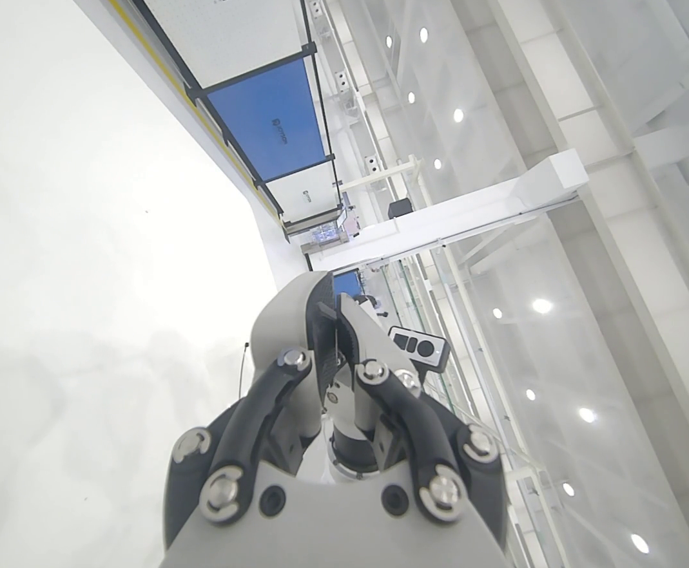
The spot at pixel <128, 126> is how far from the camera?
29.4 centimetres
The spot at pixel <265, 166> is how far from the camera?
243.2 centimetres
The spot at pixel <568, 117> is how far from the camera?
285.0 centimetres
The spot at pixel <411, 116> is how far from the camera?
468.1 centimetres
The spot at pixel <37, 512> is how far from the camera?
13.2 centimetres
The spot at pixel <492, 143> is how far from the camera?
354.1 centimetres
